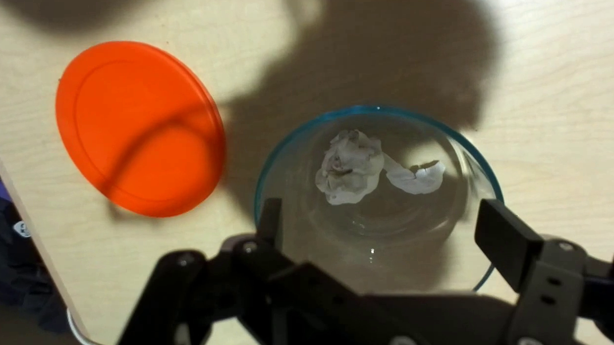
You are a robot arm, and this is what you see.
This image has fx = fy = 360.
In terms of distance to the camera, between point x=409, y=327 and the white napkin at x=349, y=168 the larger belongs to the white napkin at x=349, y=168.
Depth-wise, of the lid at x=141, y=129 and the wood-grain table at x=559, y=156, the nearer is the wood-grain table.
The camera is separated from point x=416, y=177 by 27cm.
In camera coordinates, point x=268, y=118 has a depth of 29cm.
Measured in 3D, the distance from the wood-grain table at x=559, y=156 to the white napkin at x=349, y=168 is 15cm.
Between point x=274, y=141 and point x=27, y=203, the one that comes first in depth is point x=274, y=141.
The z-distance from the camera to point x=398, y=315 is 9cm.
